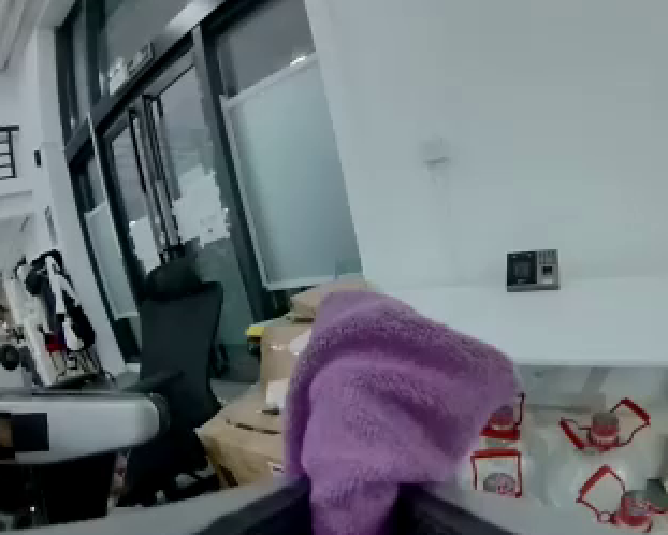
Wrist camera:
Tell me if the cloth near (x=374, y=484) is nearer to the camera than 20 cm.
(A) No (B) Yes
(B)
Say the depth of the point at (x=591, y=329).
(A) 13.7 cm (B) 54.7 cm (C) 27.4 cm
(B)
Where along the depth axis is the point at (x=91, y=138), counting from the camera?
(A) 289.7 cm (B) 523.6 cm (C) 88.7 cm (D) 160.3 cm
(A)
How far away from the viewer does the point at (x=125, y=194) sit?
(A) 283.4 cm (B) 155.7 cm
(A)
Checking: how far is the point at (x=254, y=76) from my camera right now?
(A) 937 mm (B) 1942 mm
(B)
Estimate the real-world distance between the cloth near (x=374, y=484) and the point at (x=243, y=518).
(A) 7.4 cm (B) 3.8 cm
(B)
